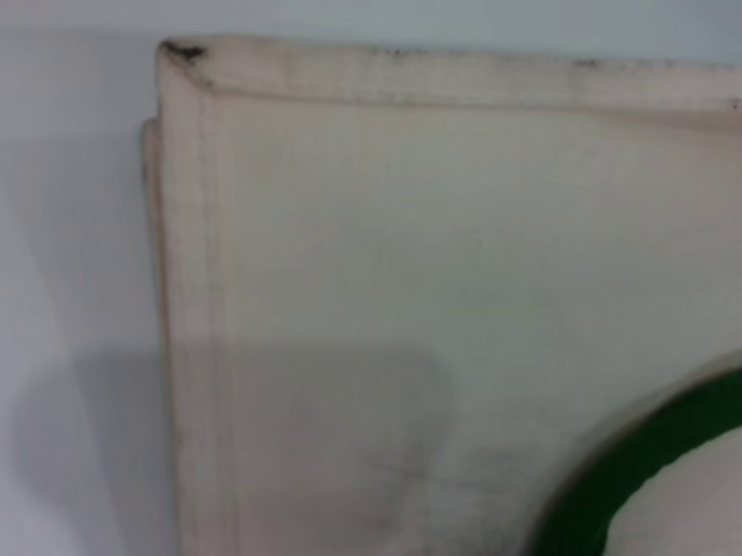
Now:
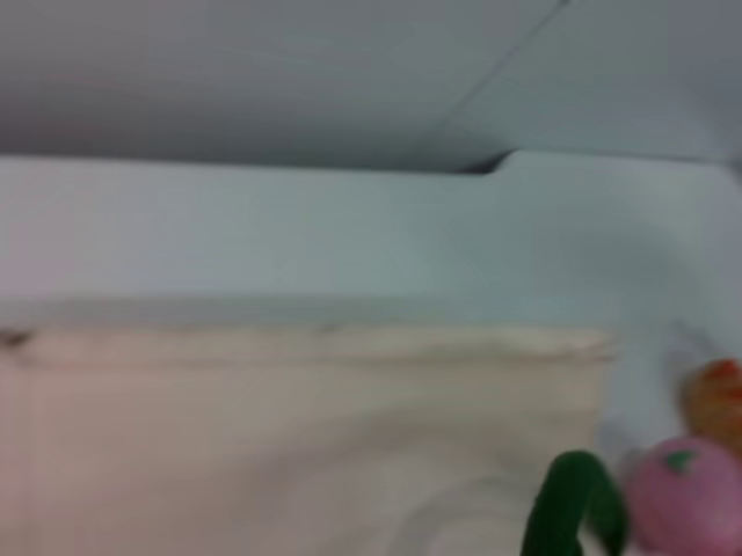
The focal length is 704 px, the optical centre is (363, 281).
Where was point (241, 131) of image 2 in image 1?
out of view
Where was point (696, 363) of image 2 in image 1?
out of view
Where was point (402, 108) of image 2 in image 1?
out of view
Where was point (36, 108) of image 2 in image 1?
out of view
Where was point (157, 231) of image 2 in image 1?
out of view
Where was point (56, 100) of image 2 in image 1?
out of view
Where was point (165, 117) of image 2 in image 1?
out of view
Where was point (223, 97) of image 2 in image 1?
out of view
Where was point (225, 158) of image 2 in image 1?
out of view
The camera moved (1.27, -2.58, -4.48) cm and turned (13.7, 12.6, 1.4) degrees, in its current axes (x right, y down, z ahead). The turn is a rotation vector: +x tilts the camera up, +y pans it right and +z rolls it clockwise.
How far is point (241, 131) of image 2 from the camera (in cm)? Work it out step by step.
Match in image 1: out of view, so can't triangulate
Depth: about 36.1 cm
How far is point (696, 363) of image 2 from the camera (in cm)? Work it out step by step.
Match in image 1: out of view, so can't triangulate
Depth: about 48.6 cm
